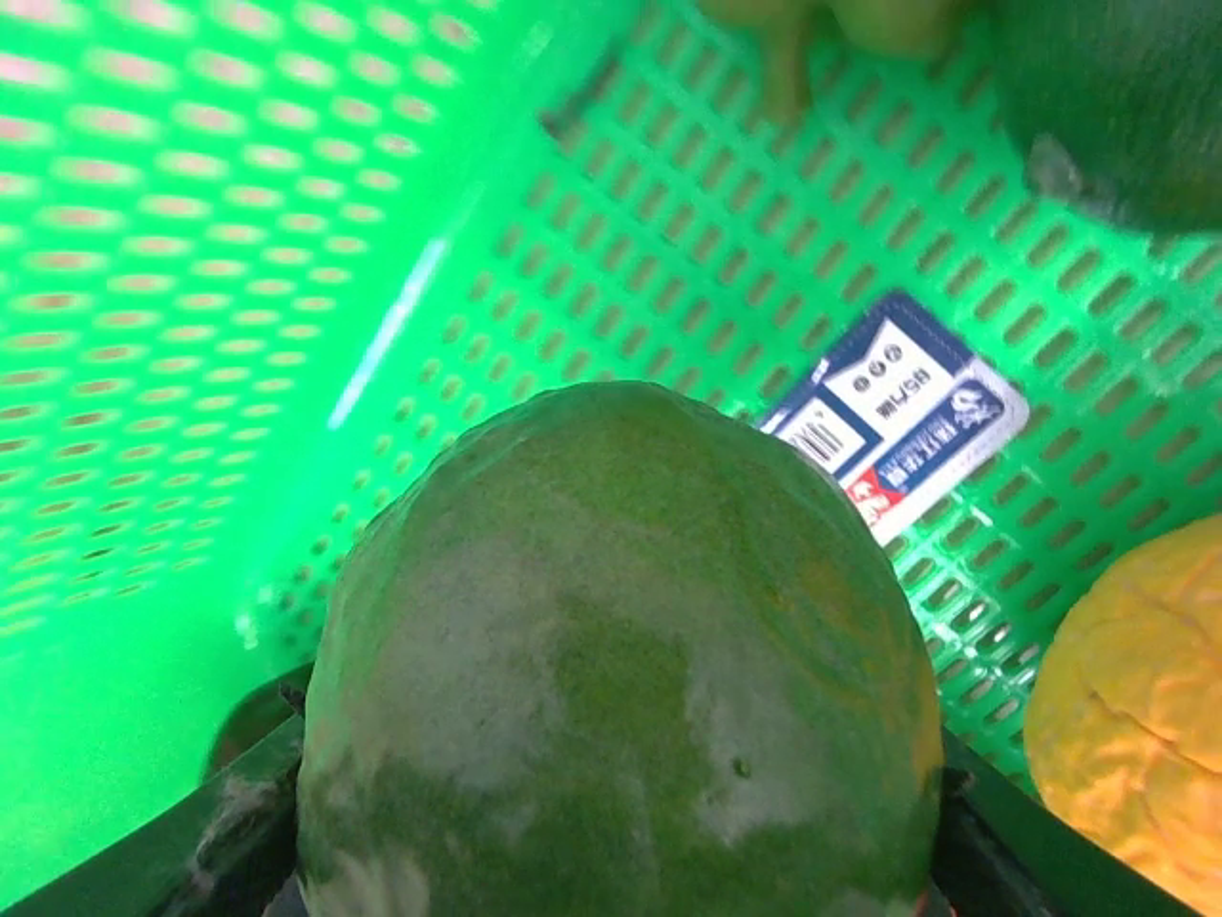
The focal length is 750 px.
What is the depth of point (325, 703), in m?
0.067
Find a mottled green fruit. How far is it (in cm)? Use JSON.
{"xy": [621, 669], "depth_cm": 5.7}
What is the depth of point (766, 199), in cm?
13.7
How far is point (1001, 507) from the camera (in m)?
0.140
